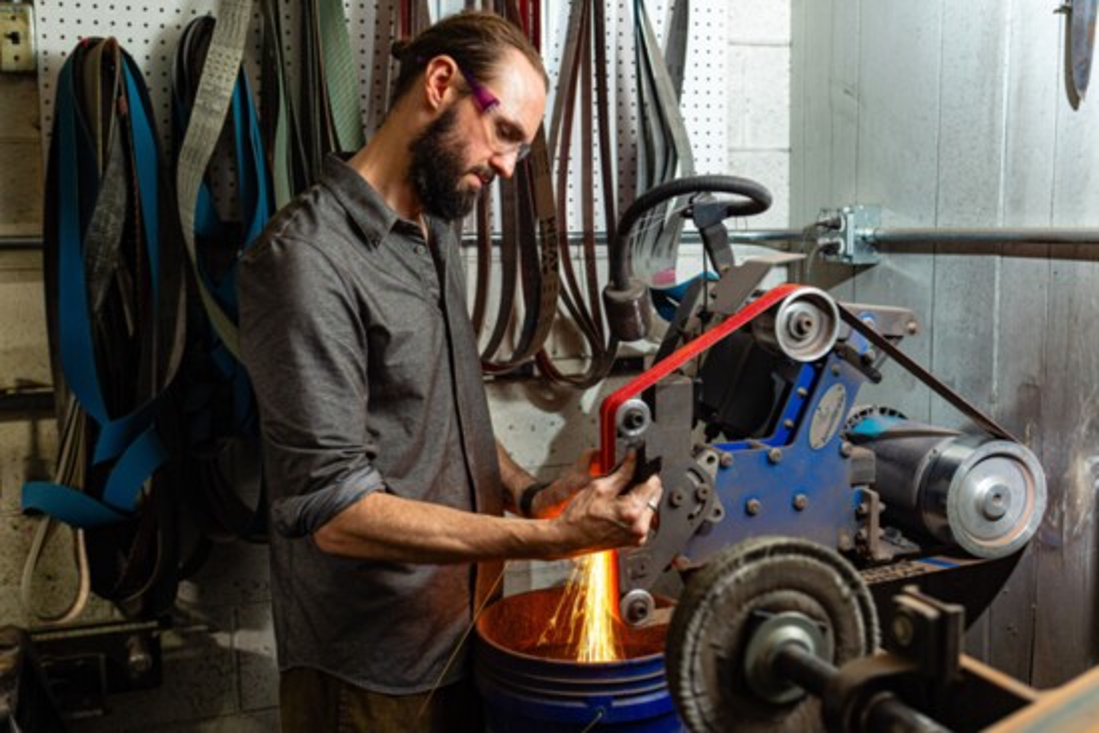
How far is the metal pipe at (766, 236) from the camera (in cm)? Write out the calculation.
Edge pixels: (730, 238), (803, 235)
Physical size: about 16.4 cm
Size in pixels = sqrt((803 - 730)^2 + (238 - 235)^2) = 73 px
Focal length: about 990 px
Distance = focal length * physical size / size in pixels = 990 * 16.4 / 73 = 222.4 cm
